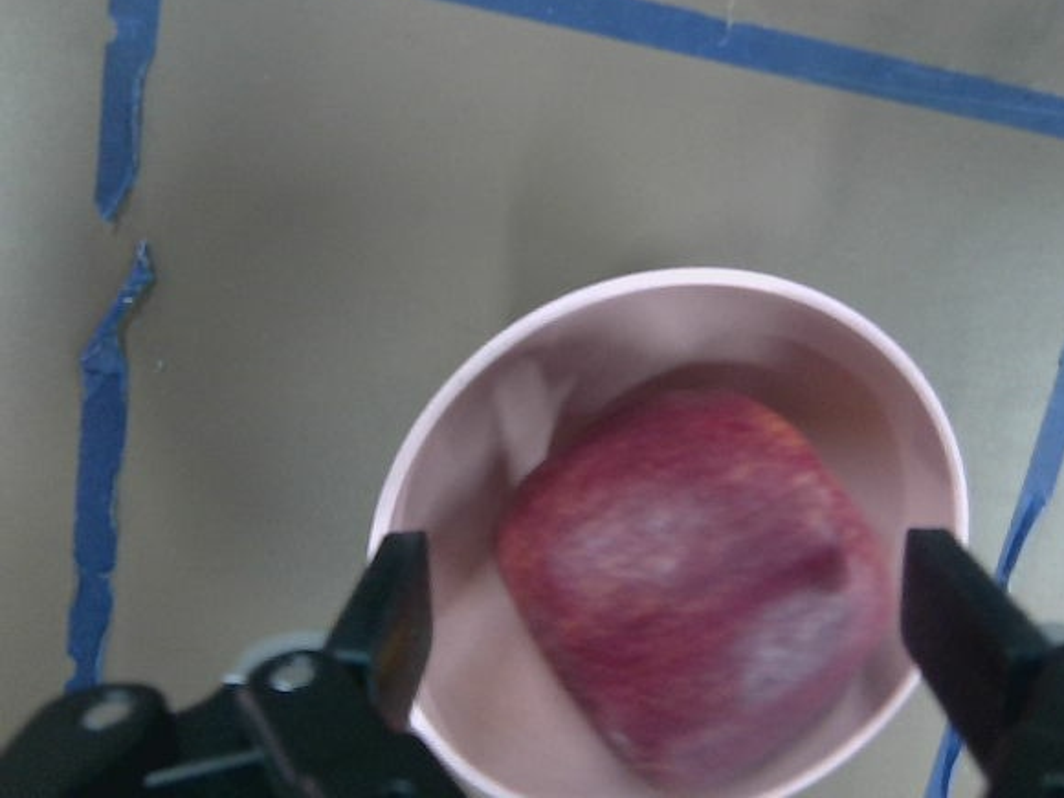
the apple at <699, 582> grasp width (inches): 2.7
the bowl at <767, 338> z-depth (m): 0.190
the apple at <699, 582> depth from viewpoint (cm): 16.7
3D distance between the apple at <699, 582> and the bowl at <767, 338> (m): 0.056
